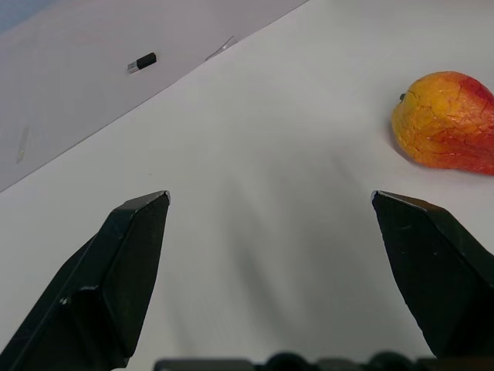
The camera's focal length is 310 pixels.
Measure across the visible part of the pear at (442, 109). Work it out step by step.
Actual size ≈ 5.4 cm
Edge pixels: (442, 72), (442, 168)
Size in pixels = 168 - 72 = 96 px
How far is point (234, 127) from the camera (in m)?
0.256
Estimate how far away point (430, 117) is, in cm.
16.2
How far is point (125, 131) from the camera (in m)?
0.306
